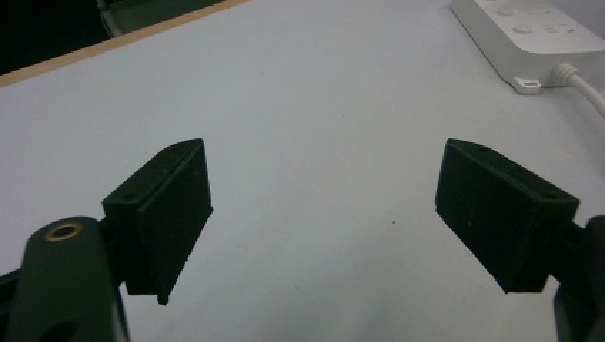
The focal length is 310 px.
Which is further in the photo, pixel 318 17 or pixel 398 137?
pixel 318 17

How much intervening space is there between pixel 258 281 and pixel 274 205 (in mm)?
52

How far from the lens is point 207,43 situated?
1.329 ft

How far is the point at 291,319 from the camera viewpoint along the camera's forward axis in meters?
0.15

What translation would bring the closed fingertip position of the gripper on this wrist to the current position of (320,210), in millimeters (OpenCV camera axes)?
(1, 23, 87)

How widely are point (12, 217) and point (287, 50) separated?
29.8 centimetres

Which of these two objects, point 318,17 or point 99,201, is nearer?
point 99,201

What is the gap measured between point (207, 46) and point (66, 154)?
0.702ft

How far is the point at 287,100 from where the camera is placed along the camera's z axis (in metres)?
0.29

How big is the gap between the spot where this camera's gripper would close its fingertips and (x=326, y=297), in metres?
0.08

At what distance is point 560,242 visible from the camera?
0.07 m

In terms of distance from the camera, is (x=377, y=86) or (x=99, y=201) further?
(x=377, y=86)

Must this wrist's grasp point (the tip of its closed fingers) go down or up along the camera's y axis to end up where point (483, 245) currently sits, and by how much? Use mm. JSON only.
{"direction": "down", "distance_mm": 19}

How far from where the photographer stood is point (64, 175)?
0.24 m

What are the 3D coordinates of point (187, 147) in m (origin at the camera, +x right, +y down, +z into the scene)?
(-0.036, -0.007, 0.096)

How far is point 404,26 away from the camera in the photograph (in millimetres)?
386

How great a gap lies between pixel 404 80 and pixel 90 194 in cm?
28.3

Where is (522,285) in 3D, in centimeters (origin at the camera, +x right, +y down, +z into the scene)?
(5.6, 2.9, 7.8)

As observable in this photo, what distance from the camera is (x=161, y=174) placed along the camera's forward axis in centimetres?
8.1

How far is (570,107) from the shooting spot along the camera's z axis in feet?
0.81

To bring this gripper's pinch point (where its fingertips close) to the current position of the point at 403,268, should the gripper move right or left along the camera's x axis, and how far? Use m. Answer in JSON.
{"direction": "right", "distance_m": 0.044}

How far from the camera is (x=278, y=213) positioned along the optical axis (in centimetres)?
20.0

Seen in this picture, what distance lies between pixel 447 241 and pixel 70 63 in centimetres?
47.5

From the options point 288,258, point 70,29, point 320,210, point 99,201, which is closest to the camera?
point 288,258

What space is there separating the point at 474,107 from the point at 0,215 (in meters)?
0.37

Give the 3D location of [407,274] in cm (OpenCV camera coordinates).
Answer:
(5.5, 5.5, 16.4)

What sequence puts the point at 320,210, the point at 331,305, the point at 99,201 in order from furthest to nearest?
the point at 99,201, the point at 320,210, the point at 331,305
